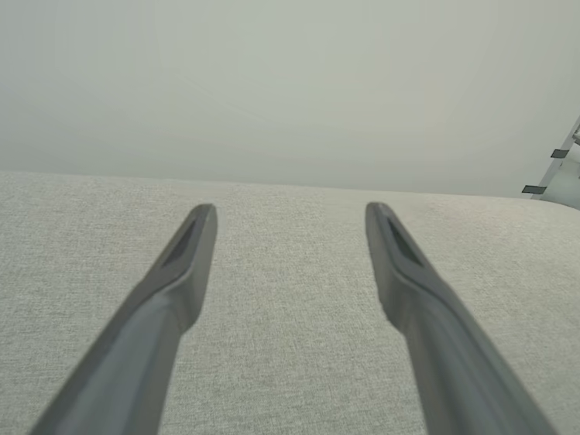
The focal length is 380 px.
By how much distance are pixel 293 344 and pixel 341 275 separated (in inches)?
3.44

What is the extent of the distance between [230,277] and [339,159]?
0.467 meters

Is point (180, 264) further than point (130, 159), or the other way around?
point (130, 159)

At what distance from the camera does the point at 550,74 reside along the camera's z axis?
27.69 inches

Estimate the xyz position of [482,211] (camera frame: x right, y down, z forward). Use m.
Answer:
(0.263, -0.009, 0.524)

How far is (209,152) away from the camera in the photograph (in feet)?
2.128

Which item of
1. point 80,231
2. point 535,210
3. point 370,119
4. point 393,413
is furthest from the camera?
point 370,119

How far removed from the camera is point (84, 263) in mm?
275

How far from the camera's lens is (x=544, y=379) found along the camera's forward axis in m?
0.281

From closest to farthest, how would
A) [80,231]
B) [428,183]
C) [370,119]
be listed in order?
[80,231] → [370,119] → [428,183]

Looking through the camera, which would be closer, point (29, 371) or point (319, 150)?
point (29, 371)

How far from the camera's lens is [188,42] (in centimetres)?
53.9

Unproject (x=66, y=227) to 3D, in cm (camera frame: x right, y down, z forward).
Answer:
(-18.5, 0.9, 30.4)

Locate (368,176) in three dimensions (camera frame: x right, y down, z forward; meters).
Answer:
(0.155, -0.082, 0.751)

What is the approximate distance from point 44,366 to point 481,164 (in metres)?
0.821

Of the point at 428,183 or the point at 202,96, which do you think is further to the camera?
the point at 428,183

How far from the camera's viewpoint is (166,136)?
0.616 m

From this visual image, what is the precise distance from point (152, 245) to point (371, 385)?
0.193 meters

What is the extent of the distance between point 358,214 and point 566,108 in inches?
24.62

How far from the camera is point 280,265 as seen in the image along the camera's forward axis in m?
0.321

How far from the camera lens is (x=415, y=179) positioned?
0.781m

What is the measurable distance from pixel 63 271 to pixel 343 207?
0.288 metres

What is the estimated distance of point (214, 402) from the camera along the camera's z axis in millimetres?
215
